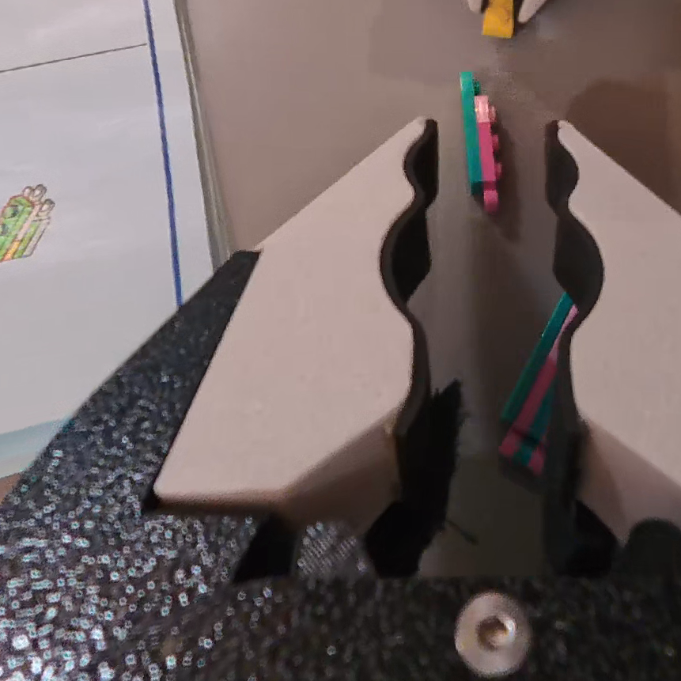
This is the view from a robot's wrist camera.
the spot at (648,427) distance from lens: 6.8 centimetres.
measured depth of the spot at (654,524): 6.0 centimetres.
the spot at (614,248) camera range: 8.8 centimetres.
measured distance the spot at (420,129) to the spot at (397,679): 9.4 centimetres.
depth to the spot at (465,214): 15.6 centimetres.
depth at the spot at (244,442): 7.6 centimetres.
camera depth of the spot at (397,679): 5.4 centimetres.
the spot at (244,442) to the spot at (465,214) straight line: 9.9 centimetres.
